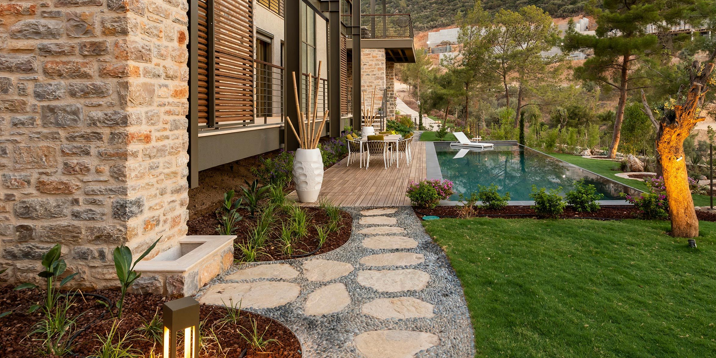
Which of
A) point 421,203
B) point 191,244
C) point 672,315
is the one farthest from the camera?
point 421,203

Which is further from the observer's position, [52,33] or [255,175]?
[255,175]

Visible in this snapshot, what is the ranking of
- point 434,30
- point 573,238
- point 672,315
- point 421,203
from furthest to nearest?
point 434,30 → point 421,203 → point 573,238 → point 672,315

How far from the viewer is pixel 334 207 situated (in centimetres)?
526

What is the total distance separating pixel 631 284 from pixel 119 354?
10.8 feet

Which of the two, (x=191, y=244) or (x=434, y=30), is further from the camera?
(x=434, y=30)

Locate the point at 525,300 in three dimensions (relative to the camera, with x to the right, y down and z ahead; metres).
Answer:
(1.11, 0.80, 2.95)

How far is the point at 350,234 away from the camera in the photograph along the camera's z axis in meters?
4.66

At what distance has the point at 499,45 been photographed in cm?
2340

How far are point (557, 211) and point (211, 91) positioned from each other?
13.5 ft

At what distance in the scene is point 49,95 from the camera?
2.89 m

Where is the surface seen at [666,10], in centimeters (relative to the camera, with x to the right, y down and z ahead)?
(976, -532, 1368)

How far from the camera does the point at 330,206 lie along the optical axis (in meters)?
5.28

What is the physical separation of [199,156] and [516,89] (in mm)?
30625

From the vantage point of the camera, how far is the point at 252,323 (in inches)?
104

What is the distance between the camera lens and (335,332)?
101 inches

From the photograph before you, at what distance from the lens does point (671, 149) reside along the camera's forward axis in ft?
14.5

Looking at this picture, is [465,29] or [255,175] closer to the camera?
[255,175]

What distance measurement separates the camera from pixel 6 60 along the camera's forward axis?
2.89 metres

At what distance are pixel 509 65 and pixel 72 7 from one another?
22702 millimetres

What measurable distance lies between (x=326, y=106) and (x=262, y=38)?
2296 mm

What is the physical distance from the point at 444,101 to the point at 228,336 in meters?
27.3

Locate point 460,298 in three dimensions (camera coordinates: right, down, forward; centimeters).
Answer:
(70, 81, 305)
